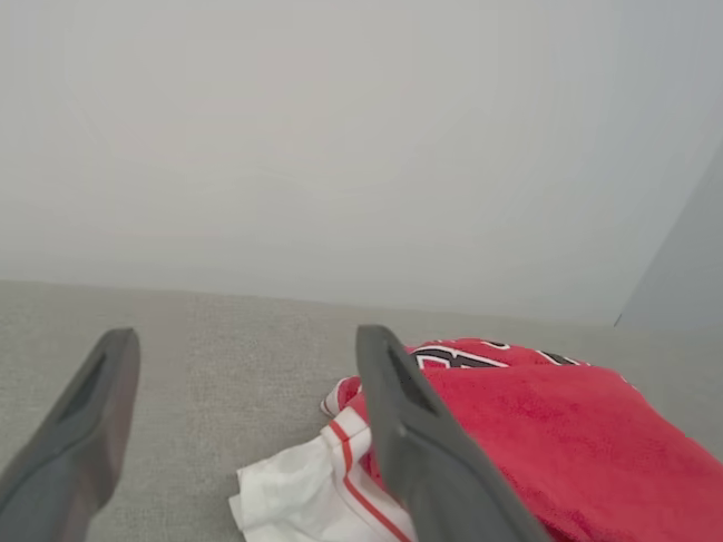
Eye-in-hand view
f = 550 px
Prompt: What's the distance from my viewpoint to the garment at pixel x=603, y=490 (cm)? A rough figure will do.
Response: about 25cm

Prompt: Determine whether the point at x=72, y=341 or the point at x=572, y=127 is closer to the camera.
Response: the point at x=72, y=341

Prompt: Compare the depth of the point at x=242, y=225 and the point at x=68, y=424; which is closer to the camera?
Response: the point at x=68, y=424

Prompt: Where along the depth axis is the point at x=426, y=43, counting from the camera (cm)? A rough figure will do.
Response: about 58cm

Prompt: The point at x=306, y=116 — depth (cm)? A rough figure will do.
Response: about 58cm

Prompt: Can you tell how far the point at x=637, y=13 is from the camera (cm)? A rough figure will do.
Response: about 64cm

